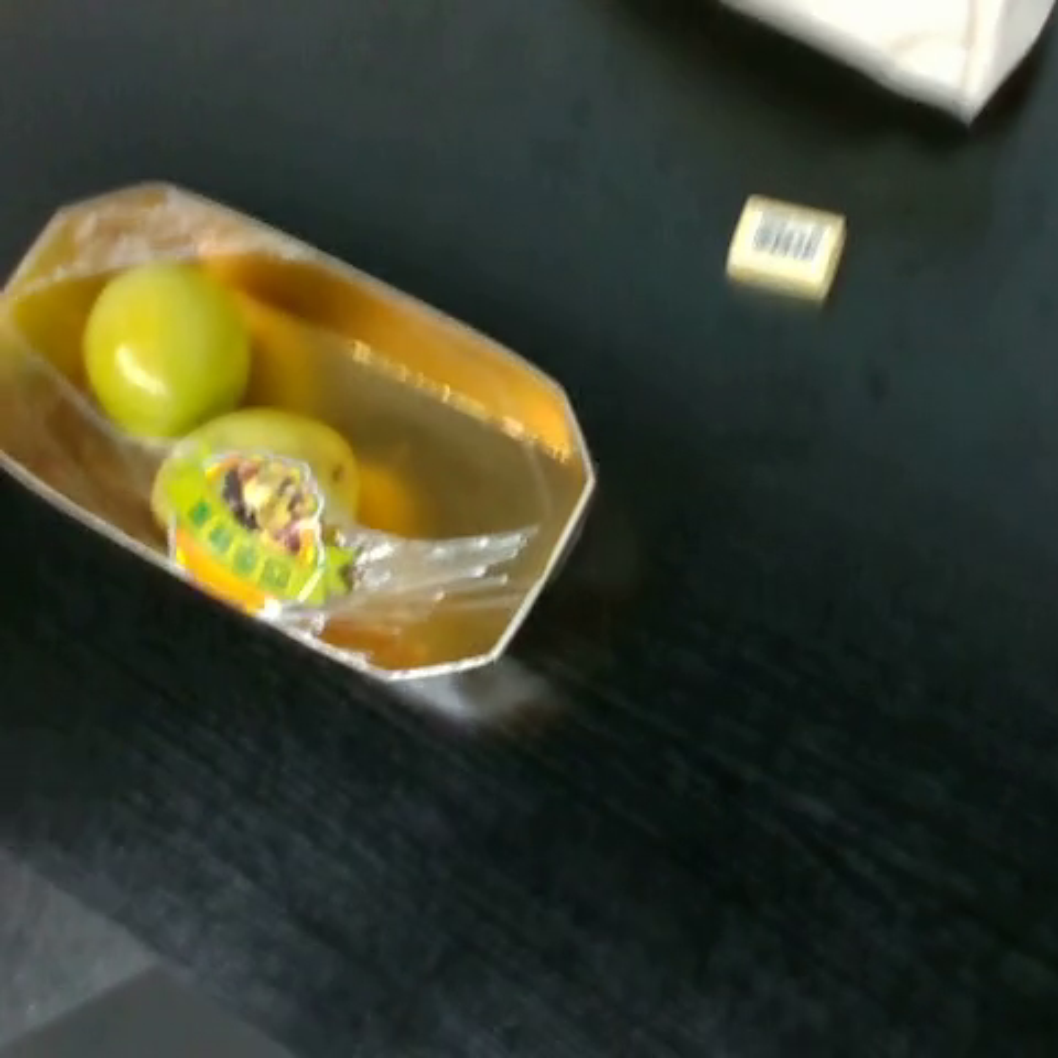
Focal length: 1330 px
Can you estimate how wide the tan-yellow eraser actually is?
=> about 3.5 cm
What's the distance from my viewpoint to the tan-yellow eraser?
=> about 43.8 cm
